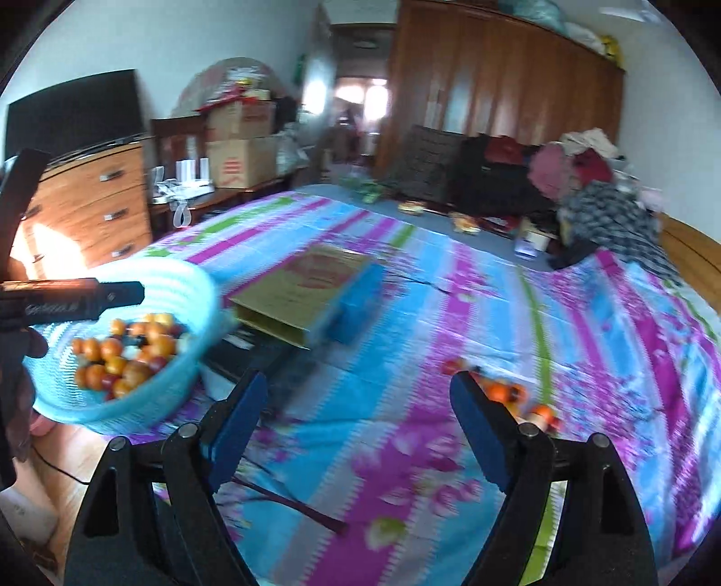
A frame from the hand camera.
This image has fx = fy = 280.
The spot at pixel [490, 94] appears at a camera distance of 145 cm.
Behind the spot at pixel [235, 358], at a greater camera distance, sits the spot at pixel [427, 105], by 137 cm.
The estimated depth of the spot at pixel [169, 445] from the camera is 6 cm.
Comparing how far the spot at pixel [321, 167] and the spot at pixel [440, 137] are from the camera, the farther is the spot at pixel [321, 167].
